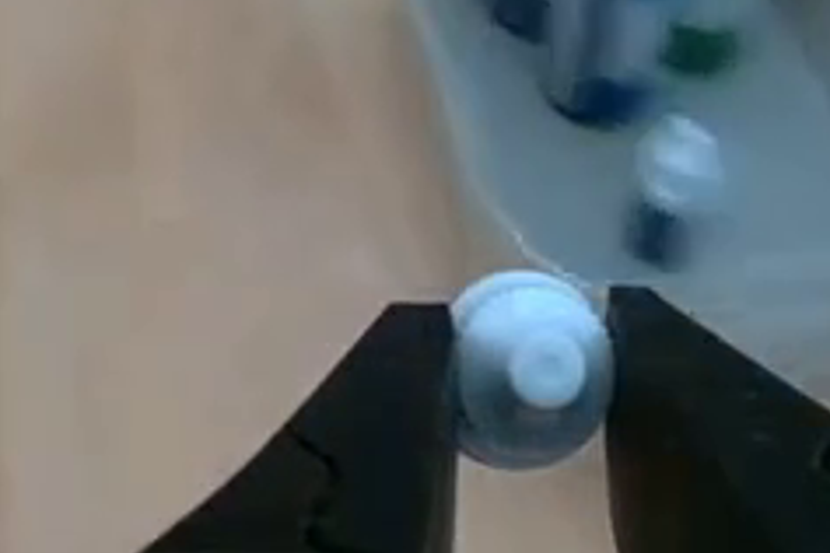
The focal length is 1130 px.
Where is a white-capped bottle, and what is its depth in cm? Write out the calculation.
Pixel: (523, 365)
Edges: (532, 271), (532, 467)
Size in pixels = 467 - 271 = 196 px
Actual size ≈ 1.8 cm
Distance = focal length * actual size / size in pixels = 1130 * 1.8 / 196 = 10.4 cm
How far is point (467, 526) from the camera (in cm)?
27.7
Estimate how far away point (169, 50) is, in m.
0.371
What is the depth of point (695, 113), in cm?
35.4
